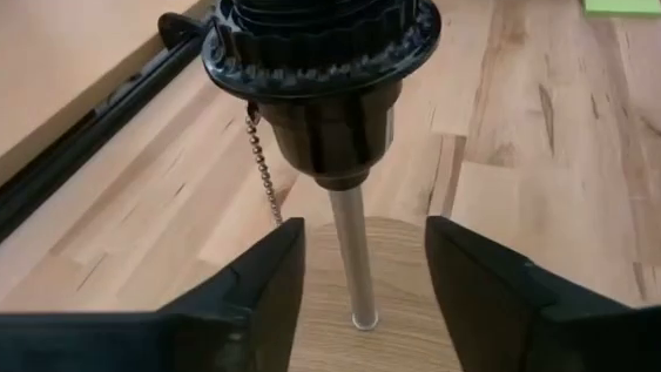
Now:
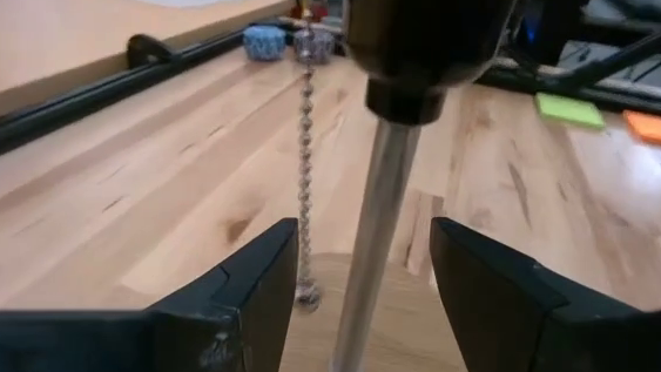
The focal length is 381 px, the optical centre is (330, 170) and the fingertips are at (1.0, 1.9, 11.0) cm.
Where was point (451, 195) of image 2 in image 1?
[474, 132]
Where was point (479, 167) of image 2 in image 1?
[506, 94]
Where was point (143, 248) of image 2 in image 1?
[210, 227]
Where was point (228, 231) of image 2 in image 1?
[273, 201]
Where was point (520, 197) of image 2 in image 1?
[547, 123]
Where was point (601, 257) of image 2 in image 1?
[626, 179]
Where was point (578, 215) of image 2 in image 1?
[609, 134]
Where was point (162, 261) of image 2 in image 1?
[225, 236]
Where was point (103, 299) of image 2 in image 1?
[189, 273]
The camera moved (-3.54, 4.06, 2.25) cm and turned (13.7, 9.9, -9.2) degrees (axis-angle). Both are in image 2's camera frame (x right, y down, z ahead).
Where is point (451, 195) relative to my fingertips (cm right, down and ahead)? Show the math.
Match in image 1: (474, 132)
Lens distortion: small
With the camera's turn undone = (474, 132) rotated by (-13.7, -9.9, 9.2) degrees = (401, 241)
Shift in x = 401 - 451 = -50 px
Pixels from centre = 401 - 330 = 71 px
Depth = (focal length * move right - pixels from centre * move ahead) / shift = (381 * (-3.54) - 71 * 2.25) / (-50) = (-1348.74 - 159.75) / (-50) = -1508.49 / (-50) = 30.2 cm
Right of the camera = (x - centre x) * depth / focal length = (451 - 330) * 30.2 / 381 = 9.6 cm
Down from the camera = (y - centre y) * depth / focal length = (195 - 170) * 30.2 / 381 = 2.0 cm
From the fingertips = (right, down, depth) - fingertips = (9.6, 2.0, 30.2) - (1.0, 1.9, 11.0) = (8.6, 0.1, 19.2) cm
Is that point where the fingertips would close? no
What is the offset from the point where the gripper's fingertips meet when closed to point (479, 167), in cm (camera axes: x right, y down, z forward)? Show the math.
Match in image 1: (506, 94)
Lens distortion: small
With the camera's turn undone = (506, 94) rotated by (-13.7, -9.9, 9.2) degrees = (432, 210)
Shift in x = 432 - 479 = -47 px
Pixels from centre = 432 - 330 = 102 px
Depth = (focal length * move right - pixels from centre * move ahead) / shift = (381 * (-3.54) - 102 * 2.25) / (-47) = (-1348.74 - 229.5) / (-47) = -1578.24 / (-47) = 33.6 cm
Right of the camera = (x - centre x) * depth / focal length = (479 - 330) * 33.6 / 381 = 13.1 cm
Down from the camera = (y - centre y) * depth / focal length = (167 - 170) * 33.6 / 381 = -0.3 cm
From the fingertips = (right, down, depth) - fingertips = (13.1, -0.3, 33.6) - (1.0, 1.9, 11.0) = (12.1, -2.2, 22.6) cm
Is that point where the fingertips would close? no
